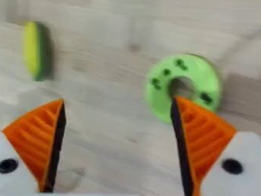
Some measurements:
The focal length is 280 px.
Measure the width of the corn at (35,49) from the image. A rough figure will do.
41 mm.
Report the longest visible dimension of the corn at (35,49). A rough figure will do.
88 mm.
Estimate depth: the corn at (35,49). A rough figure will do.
422 mm.
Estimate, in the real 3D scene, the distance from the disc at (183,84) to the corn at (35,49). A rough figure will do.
223 mm.
